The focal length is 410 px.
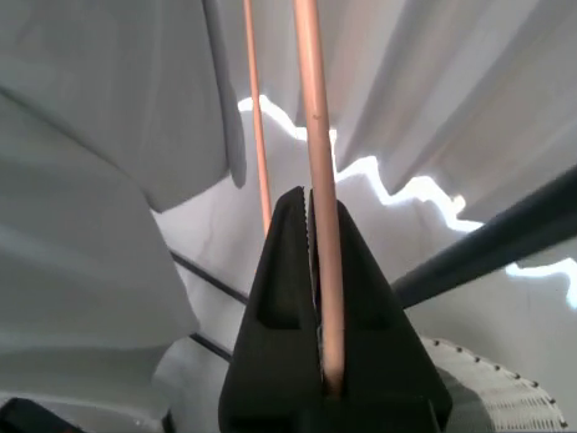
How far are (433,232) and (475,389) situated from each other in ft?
1.729

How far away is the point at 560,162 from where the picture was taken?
0.863 metres

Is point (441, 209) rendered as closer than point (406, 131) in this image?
No

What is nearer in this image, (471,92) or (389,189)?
(471,92)

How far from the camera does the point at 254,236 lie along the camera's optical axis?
45.36 inches

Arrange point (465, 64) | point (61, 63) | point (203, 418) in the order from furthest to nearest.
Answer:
point (203, 418)
point (465, 64)
point (61, 63)

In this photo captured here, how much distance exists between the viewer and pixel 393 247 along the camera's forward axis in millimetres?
1174

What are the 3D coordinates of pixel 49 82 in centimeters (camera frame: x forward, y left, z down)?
(29.2, 17.9, -10.0)

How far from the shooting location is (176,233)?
113.7 cm

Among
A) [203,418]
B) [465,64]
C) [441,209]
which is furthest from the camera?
[441,209]

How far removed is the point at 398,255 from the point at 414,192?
194 millimetres

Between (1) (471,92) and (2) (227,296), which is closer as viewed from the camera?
(1) (471,92)

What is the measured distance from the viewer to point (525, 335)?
1.122 metres

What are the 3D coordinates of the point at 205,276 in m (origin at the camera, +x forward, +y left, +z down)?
(1.091, 0.227, 0.162)

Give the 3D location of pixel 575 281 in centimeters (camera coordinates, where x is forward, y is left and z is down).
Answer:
(114.4, -80.5, 18.2)

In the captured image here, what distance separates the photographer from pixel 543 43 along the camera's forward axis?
0.686 meters

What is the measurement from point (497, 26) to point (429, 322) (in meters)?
0.755

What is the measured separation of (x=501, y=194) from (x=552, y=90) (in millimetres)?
340

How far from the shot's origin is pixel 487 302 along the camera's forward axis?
114.5cm

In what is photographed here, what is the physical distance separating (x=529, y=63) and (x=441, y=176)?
0.420m

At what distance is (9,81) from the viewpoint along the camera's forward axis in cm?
26.4

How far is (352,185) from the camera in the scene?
1.231 meters

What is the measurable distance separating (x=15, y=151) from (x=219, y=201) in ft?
2.948
